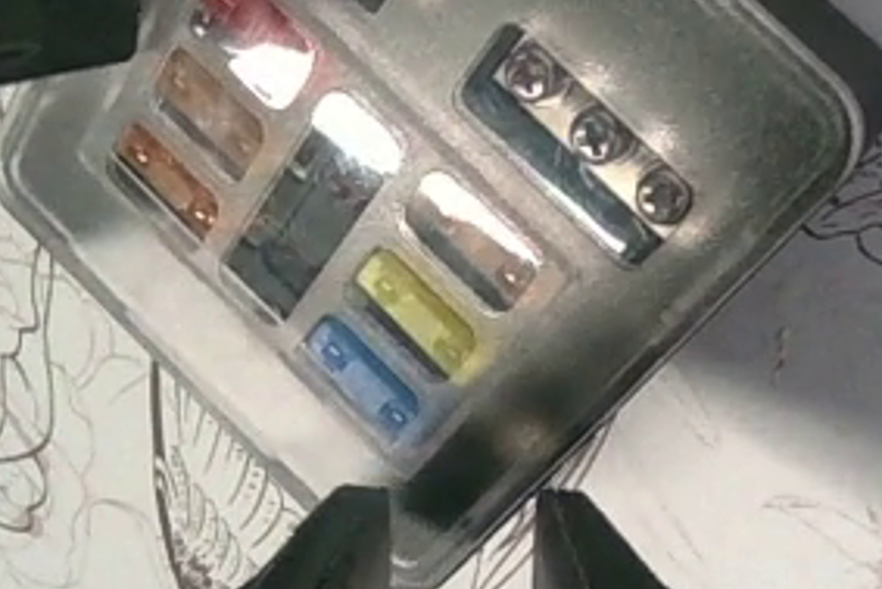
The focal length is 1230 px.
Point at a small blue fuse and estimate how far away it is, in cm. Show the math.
Position in the image: (359, 375)
Edge pixels: (313, 328), (410, 425)
Size in pixels = √((410 − 313)² + (425 − 328)²) = 137 px
True size ≈ 1.7 cm
Distance from the camera = focal length × true size / size in pixels = 1230 × 1.7 / 137 = 15.3 cm
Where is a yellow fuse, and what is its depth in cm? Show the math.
Position in the image: (400, 297)
Edge pixels: (364, 261), (466, 363)
Size in pixels = √((466 − 364)² + (363 − 261)²) = 144 px
True size ≈ 1.7 cm
Distance from the camera = focal length × true size / size in pixels = 1230 × 1.7 / 144 = 14.5 cm
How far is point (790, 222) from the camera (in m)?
0.12
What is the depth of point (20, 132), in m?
0.16
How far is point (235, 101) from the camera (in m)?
0.14
